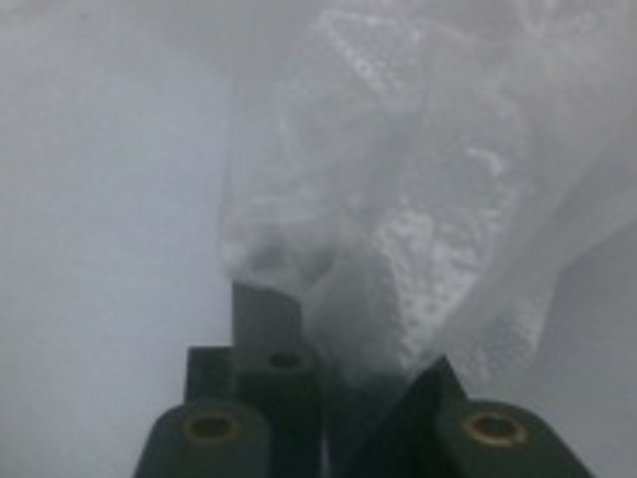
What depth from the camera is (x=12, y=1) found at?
0.581 feet

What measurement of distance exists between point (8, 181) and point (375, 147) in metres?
0.085

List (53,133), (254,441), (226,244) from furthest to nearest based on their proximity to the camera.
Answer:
(53,133)
(226,244)
(254,441)

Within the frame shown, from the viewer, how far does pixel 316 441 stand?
3.01 inches

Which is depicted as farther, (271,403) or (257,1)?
(257,1)

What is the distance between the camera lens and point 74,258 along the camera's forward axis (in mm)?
148

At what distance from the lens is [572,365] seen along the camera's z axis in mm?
118

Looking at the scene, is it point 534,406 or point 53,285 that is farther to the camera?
point 53,285

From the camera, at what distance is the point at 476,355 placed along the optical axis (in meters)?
0.109

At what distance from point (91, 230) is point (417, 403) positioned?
0.093 m

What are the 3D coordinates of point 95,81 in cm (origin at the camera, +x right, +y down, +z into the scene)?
(-5.0, -3.5, 16.6)

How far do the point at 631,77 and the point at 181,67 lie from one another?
9.0cm

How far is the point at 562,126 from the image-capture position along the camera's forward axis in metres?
0.118

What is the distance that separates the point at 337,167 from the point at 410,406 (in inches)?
1.90

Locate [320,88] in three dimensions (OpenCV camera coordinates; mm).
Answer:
(0, -26, 131)

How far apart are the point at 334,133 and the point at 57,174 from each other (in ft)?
0.218

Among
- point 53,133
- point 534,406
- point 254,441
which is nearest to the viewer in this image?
point 254,441

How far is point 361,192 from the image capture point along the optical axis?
4.22 inches

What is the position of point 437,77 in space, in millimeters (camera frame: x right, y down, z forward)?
(19, -26, 125)

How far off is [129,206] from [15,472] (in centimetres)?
5.6

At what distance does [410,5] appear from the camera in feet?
0.454

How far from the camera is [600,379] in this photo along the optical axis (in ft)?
0.383

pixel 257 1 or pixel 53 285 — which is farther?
pixel 257 1
